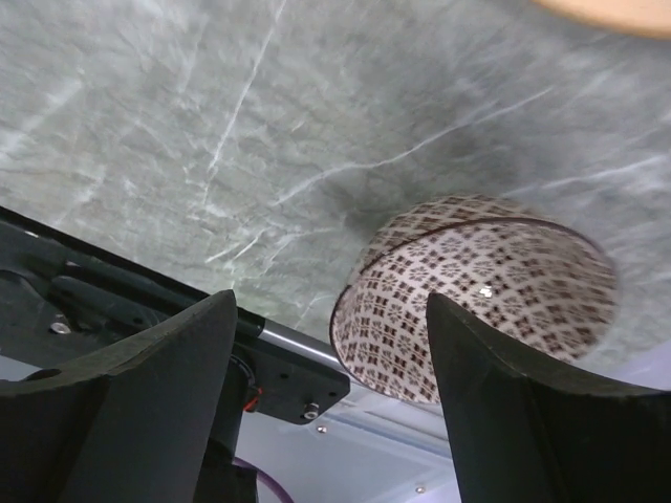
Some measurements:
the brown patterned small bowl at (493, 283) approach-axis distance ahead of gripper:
4.6 centimetres
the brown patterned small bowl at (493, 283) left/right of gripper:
right
